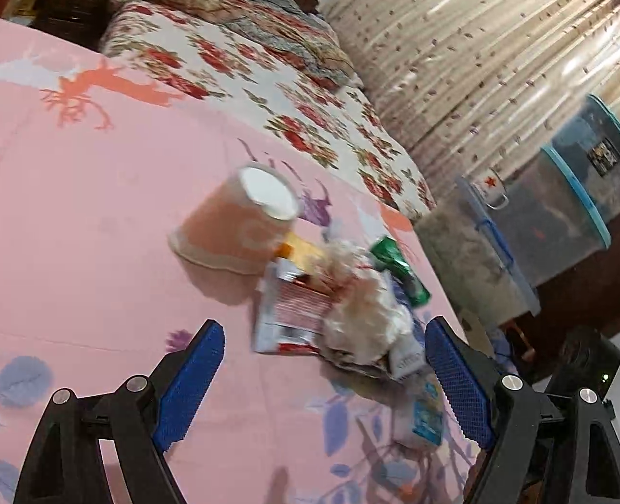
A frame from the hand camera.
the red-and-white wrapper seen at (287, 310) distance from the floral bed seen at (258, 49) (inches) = 51
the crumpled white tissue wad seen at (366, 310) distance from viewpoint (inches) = 9
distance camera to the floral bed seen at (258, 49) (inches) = 43
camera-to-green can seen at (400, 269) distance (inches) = 14
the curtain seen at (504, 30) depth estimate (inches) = 41
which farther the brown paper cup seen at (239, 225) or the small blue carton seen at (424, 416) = small blue carton
